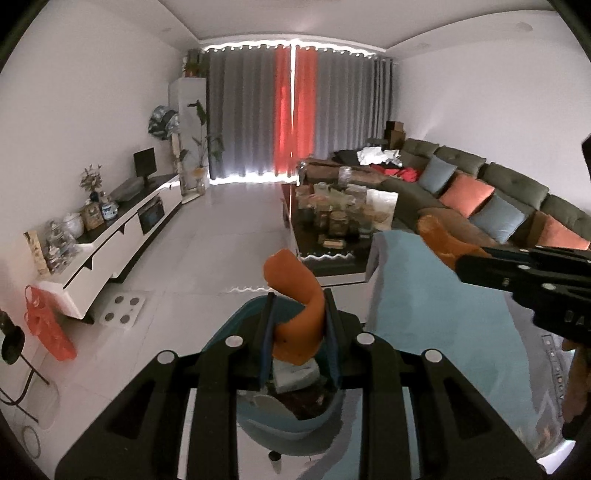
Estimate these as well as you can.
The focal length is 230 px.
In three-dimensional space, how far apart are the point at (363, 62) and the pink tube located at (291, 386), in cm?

can't see any pink tube

Would the teal trash bin be farther from the viewpoint than the point at (460, 179)?

nope

Locate the dark coffee table with one point.

(307, 242)

depth from camera for the white TV cabinet located at (122, 236)
In cm, please.

133

Quick one: depth of the point at (195, 299), in cm?

129

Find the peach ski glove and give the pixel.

not in view

